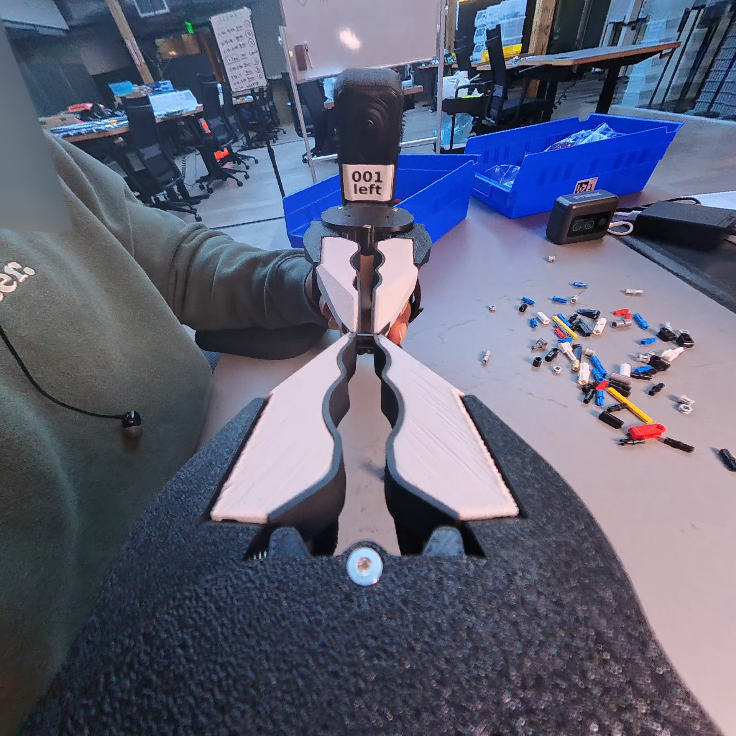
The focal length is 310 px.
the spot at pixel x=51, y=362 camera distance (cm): 19
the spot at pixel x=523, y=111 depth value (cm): 280
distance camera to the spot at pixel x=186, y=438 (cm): 27
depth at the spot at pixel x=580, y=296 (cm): 38
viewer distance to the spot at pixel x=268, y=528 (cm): 6
